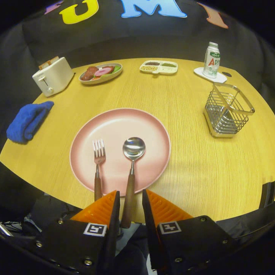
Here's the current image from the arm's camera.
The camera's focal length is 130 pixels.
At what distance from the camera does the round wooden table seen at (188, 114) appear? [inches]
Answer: approx. 12.0 in
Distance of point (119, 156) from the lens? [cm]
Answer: approx. 25.2 cm
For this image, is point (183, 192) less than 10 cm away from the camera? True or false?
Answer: false
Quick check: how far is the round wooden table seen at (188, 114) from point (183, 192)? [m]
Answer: approx. 0.219 m
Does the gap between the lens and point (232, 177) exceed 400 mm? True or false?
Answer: false
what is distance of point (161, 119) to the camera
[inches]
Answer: approx. 12.0 in
